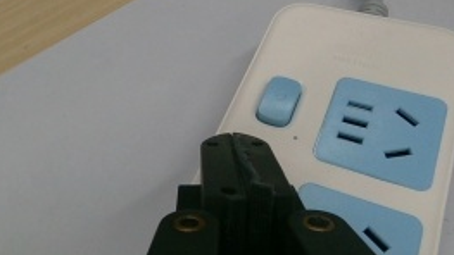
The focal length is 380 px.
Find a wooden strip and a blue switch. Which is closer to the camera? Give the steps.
Wooden strip: at (2, 35), depth ≈ 24.1 cm
Blue switch: at (280, 99), depth ≈ 12.6 cm
Compare the depths: 12.6 < 24.1
Closer: blue switch
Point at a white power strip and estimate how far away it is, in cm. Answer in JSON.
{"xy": [365, 130], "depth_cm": 11.9}
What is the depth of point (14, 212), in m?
0.153
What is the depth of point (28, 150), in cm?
16.7
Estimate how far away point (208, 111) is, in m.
0.165
